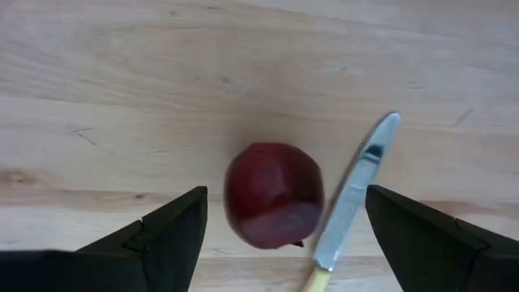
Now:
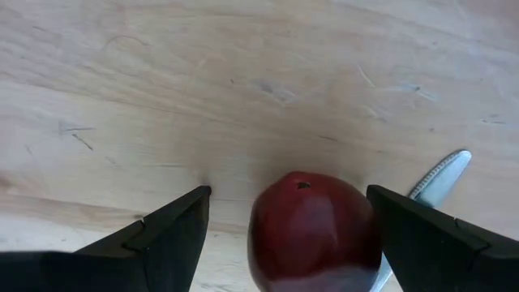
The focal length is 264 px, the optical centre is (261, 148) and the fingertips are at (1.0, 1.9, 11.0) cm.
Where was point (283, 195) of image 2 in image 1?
[246, 162]
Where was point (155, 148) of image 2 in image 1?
[145, 138]
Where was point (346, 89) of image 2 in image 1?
[288, 74]
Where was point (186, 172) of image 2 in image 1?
[172, 155]
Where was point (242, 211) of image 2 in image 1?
[218, 179]
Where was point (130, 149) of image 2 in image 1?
[125, 141]
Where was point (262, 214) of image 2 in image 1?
[233, 179]
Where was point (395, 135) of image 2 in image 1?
[334, 106]
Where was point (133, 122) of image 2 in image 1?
[124, 119]
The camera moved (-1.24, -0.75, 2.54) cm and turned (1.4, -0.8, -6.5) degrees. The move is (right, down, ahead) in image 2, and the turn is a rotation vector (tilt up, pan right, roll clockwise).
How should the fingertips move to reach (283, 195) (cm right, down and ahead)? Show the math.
Same point in image 1: (246, 162)
Lens distortion: small
Corrected for the turn = (246, 162) rotated by (-1.4, 0.8, 6.5) degrees = (248, 167)
Shift in x = 248 - 283 = -35 px
Pixels from centre = 248 - 261 = -13 px
Depth = (focal length * move right - pixels from centre * move ahead) / shift = (264 * (-1.24) - (-13) * 2.54) / (-35) = (-327.36 - (-33.02)) / (-35) = -294.34 / (-35) = 8.4 cm
Right of the camera = (x - centre x) * depth / focal length = (283 - 261) * 8.4 / 264 = 0.7 cm
Down from the camera = (y - centre y) * depth / focal length = (195 - 148) * 8.4 / 264 = 1.5 cm
Offset = (right, down, depth) - fingertips = (0.7, 1.5, 8.4) - (1.0, 1.9, 11.0) = (-0.3, -0.4, -2.6) cm
Would closing now pinch that exact spot? maybe
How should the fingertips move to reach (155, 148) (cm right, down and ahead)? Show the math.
Same point in image 1: (145, 138)
Lens distortion: small
Corrected for the turn = (145, 138) rotated by (-1.4, 0.8, 6.5) degrees = (151, 132)
Shift in y = 132 - 148 = -16 px
Pixels from centre = 132 - 148 = -16 px
Depth = (focal length * move down - pixels from centre * move ahead) / shift = (264 * (-0.75) - (-16) * 2.54) / (-16) = (-198 - (-40.64)) / (-16) = -157.36 / (-16) = 9.8 cm
Right of the camera = (x - centre x) * depth / focal length = (155 - 261) * 9.8 / 264 = -3.9 cm
Down from the camera = (y - centre y) * depth / focal length = (148 - 148) * 9.8 / 264 = 0.0 cm
Offset = (right, down, depth) - fingertips = (-3.9, 0.0, 9.8) - (1.0, 1.9, 11.0) = (-4.9, -1.9, -1.2) cm
Would closing now pinch that exact spot? no
